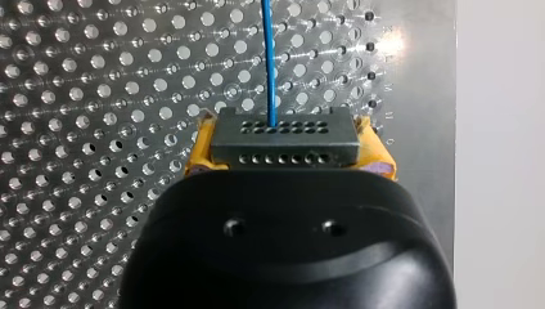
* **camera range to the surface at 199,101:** 28.0 centimeters
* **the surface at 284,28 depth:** 27.0 centimeters
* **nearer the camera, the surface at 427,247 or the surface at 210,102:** the surface at 427,247
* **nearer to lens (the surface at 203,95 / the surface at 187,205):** the surface at 187,205
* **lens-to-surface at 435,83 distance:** 28.2 centimeters
